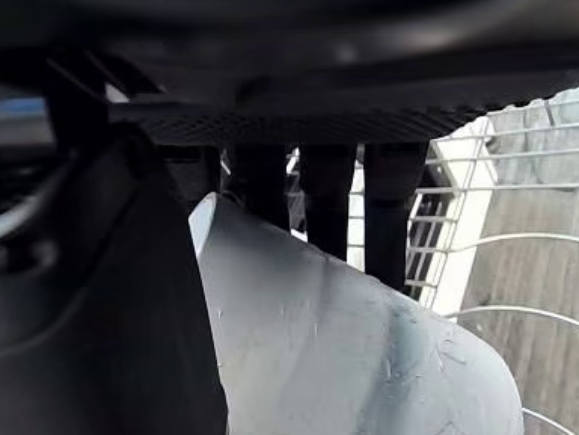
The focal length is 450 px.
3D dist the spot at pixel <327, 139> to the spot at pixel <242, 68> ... 3 centimetres.
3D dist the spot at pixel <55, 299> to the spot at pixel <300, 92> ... 4 centimetres.
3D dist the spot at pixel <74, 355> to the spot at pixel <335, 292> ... 7 centimetres.
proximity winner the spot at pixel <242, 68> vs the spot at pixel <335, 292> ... The spot at pixel <242, 68>.
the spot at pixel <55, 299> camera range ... 5 centimetres.
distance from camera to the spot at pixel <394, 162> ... 12 centimetres.
